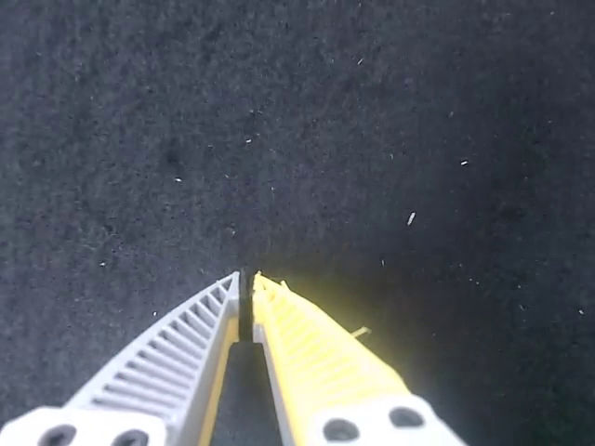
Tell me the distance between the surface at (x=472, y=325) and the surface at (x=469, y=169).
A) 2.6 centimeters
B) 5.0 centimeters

B) 5.0 centimeters

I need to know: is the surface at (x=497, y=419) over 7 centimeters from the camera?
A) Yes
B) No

A) Yes

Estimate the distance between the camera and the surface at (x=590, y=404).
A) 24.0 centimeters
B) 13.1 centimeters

B) 13.1 centimeters

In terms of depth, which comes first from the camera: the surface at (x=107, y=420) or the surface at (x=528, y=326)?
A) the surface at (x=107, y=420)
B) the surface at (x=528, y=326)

A) the surface at (x=107, y=420)

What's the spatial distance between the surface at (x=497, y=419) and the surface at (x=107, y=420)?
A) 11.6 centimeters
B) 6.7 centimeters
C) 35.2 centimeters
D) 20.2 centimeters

A) 11.6 centimeters

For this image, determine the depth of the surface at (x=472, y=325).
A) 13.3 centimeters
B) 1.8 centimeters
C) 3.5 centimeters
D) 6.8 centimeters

A) 13.3 centimeters

